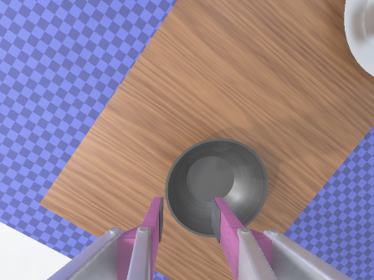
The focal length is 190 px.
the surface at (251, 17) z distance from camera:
22.4 centimetres
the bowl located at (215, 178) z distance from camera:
24.5 centimetres
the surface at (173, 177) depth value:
21.9 centimetres
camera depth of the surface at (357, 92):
25.5 centimetres
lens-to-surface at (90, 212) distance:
23.6 centimetres
